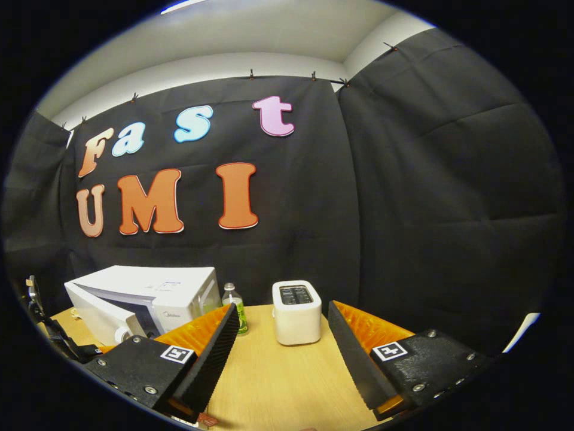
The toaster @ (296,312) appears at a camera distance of 410 mm.
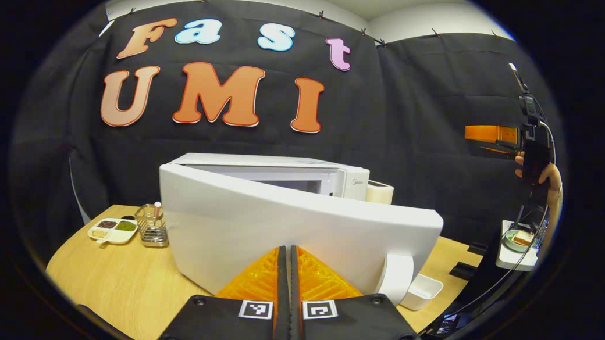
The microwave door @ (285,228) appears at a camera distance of 146 mm.
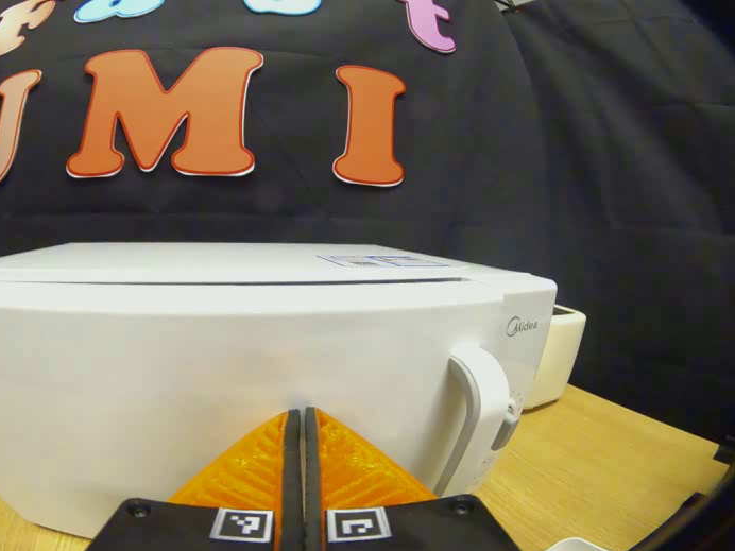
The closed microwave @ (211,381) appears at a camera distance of 114 mm.
